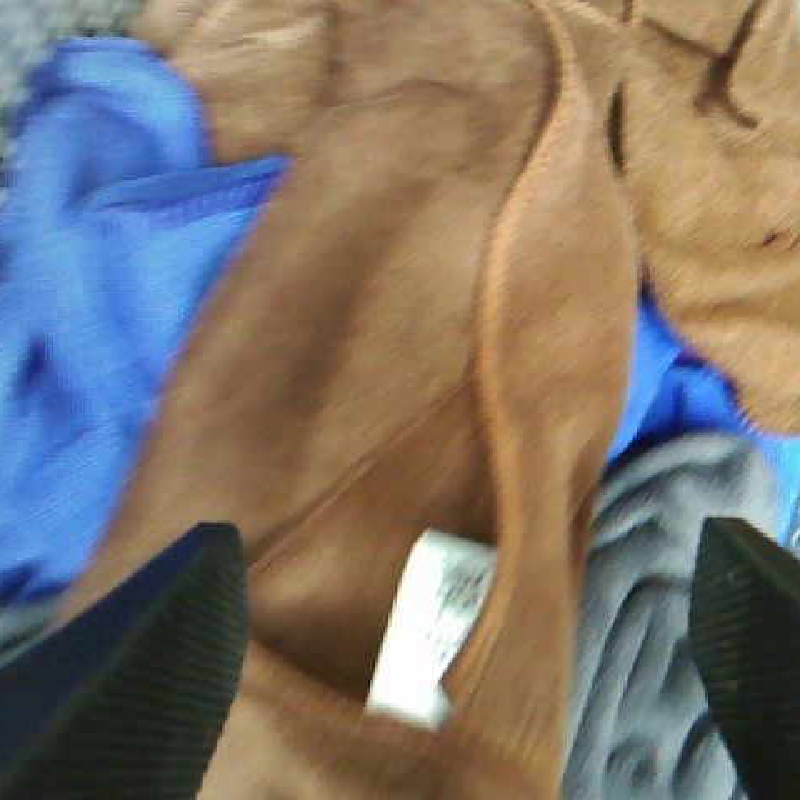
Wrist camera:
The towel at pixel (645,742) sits 11.5 centimeters from the gripper's fingertips.
